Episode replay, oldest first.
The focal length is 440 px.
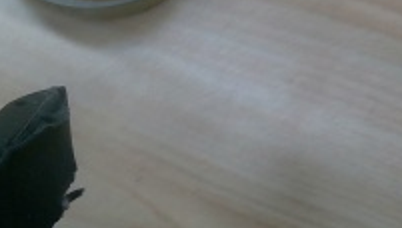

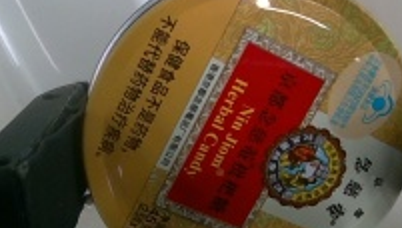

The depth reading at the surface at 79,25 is 19.6 centimetres.
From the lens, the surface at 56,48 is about 19.6 centimetres away.
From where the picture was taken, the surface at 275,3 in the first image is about 14.1 centimetres away.
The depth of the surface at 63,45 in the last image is 19.7 centimetres.
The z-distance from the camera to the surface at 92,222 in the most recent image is 21.6 centimetres.
